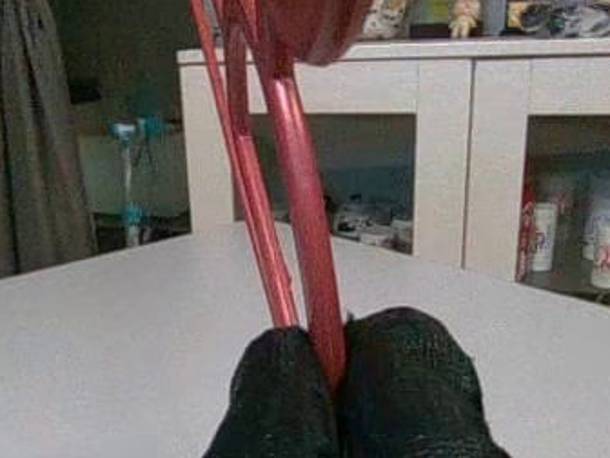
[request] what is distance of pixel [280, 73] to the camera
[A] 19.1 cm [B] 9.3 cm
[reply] [B] 9.3 cm
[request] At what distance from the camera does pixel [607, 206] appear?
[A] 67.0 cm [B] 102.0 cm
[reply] [B] 102.0 cm
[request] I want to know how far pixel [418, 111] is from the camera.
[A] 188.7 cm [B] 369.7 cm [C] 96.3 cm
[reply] [C] 96.3 cm
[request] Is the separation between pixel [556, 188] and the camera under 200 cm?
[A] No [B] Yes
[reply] [B] Yes
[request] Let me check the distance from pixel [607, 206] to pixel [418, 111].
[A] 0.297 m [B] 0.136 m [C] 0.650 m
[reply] [A] 0.297 m
